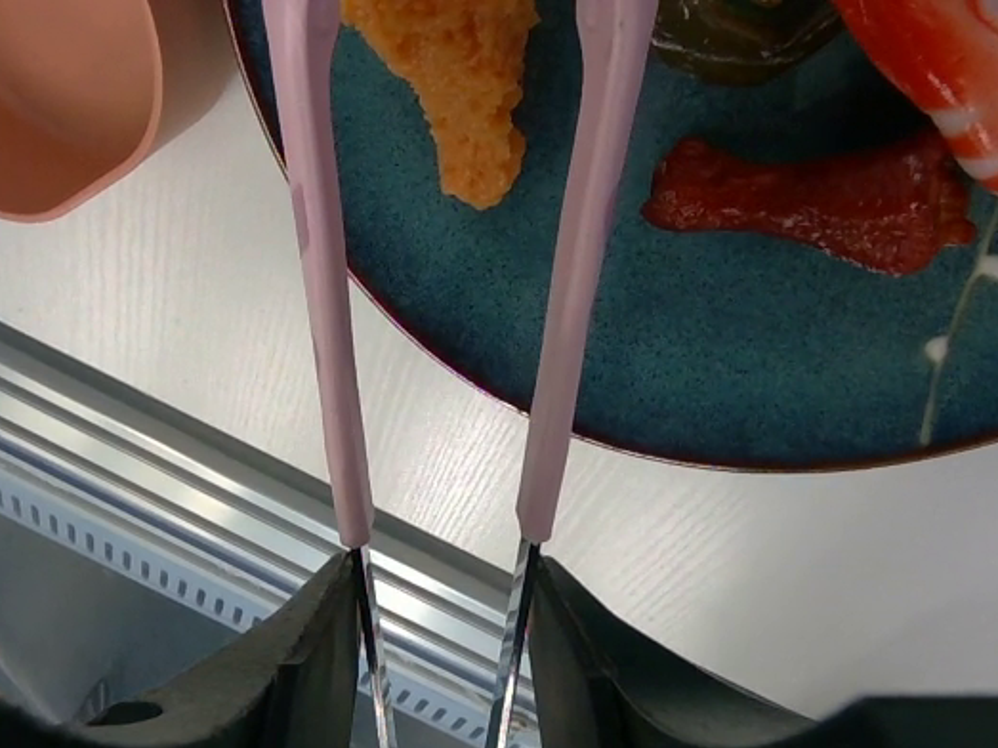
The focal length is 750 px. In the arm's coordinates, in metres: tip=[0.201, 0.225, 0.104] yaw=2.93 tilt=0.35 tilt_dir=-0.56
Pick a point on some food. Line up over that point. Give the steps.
Food: at (884, 210)
Going straight down, the gripper lands at: (532, 363)
Offset right in the picture: about 0.067 m
Offset up in the picture: about 0.056 m
Picture right, in the arm's axes = (cos(yaw), sin(yaw)) = (cos(2.93), sin(2.93)) = (-0.978, 0.210)
Picture up, in the arm's axes = (-sin(yaw), cos(yaw)) = (-0.210, -0.978)
Move = offset right * picture right + offset up * picture up = 0.067 * (-0.978, 0.210) + 0.056 * (-0.210, -0.978) = (-0.077, -0.041) m
Target = tip + move = (0.201, 0.225) + (-0.077, -0.041) = (0.124, 0.184) m
Length of the move = sqrt((-0.077)^2 + (-0.041)^2) = 0.087 m
Lined up to begin with (within 0.02 m)? 0.087 >= 0.02, so no
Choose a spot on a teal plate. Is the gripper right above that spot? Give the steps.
Teal plate: at (747, 352)
Going straight down, the gripper lands at: (532, 363)
Offset right in the picture: about 0.052 m
Offset up in the picture: about 0.010 m
Picture right, in the arm's axes = (cos(yaw), sin(yaw)) = (cos(2.93), sin(2.93)) = (-0.978, 0.210)
Picture up, in the arm's axes = (-sin(yaw), cos(yaw)) = (-0.210, -0.978)
Move = offset right * picture right + offset up * picture up = 0.052 * (-0.978, 0.210) + 0.010 * (-0.210, -0.978) = (-0.053, 0.001) m
Target = tip + move = (0.201, 0.225) + (-0.053, 0.001) = (0.148, 0.226) m
Length of the move = sqrt((-0.053)^2 + 0.001^2) = 0.053 m
Lined up (within 0.02 m)? 0.053 >= 0.02, so no
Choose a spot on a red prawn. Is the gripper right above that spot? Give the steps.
Red prawn: at (972, 62)
Going straight down, the gripper lands at: (532, 363)
Offset right in the picture: about 0.070 m
Offset up in the picture: about 0.082 m
Picture right, in the arm's axes = (cos(yaw), sin(yaw)) = (cos(2.93), sin(2.93)) = (-0.978, 0.210)
Picture up, in the arm's axes = (-sin(yaw), cos(yaw)) = (-0.210, -0.978)
Move = offset right * picture right + offset up * picture up = 0.070 * (-0.978, 0.210) + 0.082 * (-0.210, -0.978) = (-0.086, -0.065) m
Target = tip + move = (0.201, 0.225) + (-0.086, -0.065) = (0.115, 0.160) m
Length of the move = sqrt((-0.086)^2 + (-0.065)^2) = 0.108 m
Lined up (within 0.02 m)? 0.108 >= 0.02, so no
